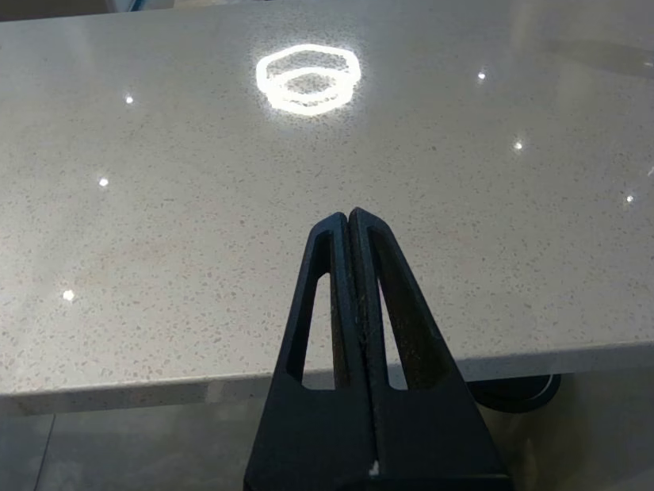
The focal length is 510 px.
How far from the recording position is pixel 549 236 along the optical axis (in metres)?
0.417

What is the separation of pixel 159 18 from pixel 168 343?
528mm

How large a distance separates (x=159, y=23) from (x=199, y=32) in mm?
67

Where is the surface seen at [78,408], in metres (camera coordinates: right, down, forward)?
(-0.176, 0.114, 0.345)

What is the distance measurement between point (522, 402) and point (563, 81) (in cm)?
54.4

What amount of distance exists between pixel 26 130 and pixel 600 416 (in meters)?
0.934

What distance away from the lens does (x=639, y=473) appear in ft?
2.485

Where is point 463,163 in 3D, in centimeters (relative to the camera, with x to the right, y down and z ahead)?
(12.6, -7.6, 47.9)

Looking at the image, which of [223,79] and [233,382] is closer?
[233,382]

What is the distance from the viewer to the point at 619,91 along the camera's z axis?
1.810ft

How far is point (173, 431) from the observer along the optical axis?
1.143 m

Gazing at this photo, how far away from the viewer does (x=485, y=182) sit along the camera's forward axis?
0.462 m

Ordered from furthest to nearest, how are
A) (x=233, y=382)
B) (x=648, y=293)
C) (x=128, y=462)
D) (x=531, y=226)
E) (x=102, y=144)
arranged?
(x=128, y=462) → (x=102, y=144) → (x=531, y=226) → (x=648, y=293) → (x=233, y=382)

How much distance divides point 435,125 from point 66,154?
37.5cm

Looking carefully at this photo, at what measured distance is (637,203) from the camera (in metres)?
0.440

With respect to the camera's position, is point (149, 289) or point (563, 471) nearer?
point (149, 289)

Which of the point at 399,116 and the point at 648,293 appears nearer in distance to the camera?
the point at 648,293

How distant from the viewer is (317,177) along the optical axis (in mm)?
470

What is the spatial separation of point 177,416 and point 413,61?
95.2cm

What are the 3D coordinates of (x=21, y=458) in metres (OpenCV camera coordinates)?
(-0.697, 0.485, 1.105)

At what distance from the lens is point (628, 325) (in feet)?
1.184

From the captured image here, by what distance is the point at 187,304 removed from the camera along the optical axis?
1.244 feet

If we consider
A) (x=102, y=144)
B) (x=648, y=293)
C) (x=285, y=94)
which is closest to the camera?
(x=648, y=293)
